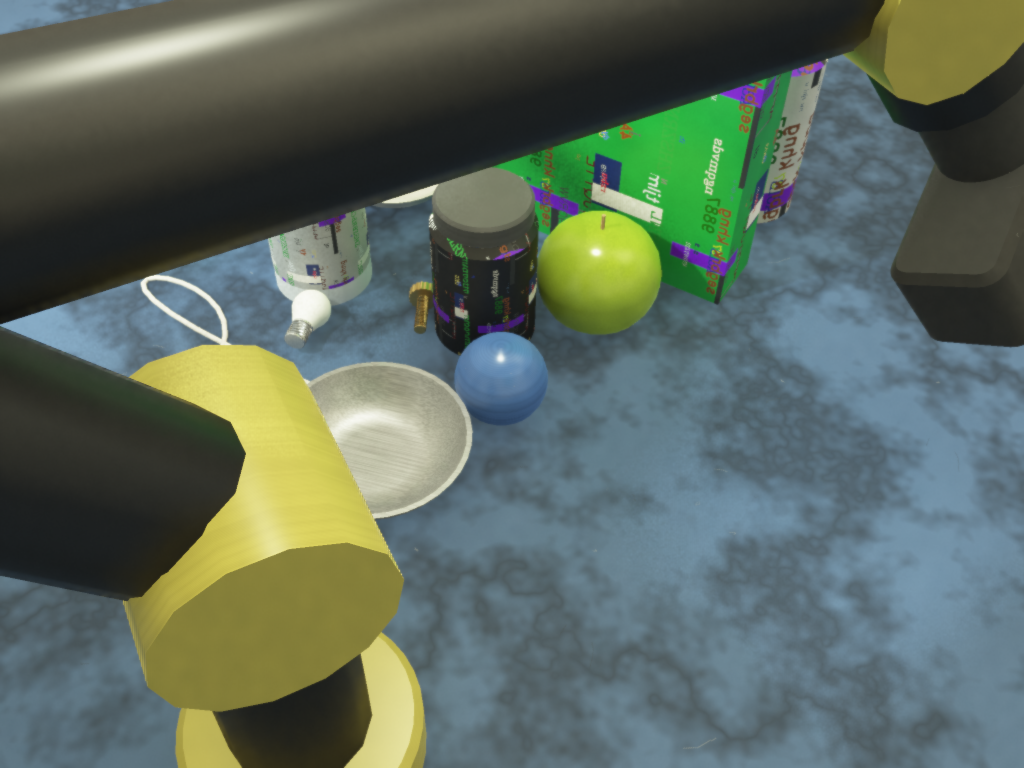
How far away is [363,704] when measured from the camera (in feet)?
1.500

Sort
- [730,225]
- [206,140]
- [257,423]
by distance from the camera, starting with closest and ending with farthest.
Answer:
[206,140] < [257,423] < [730,225]

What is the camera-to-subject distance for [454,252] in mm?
605

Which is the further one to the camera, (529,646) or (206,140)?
(529,646)

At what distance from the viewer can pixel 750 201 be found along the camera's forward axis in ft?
2.184

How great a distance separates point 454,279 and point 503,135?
316 mm

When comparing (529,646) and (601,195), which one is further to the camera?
(601,195)

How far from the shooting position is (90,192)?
239mm

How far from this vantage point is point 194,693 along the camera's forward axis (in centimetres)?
34.0

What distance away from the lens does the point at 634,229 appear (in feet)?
2.142

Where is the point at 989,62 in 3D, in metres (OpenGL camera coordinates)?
(0.185, 0.124, -0.414)

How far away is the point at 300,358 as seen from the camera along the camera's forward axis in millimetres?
671

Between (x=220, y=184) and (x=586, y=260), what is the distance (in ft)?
1.304

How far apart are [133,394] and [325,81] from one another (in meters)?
0.108

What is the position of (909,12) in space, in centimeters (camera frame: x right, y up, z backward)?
(13.9, 13.0, -37.3)

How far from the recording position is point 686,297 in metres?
0.712

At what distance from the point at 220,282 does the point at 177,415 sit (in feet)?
1.372
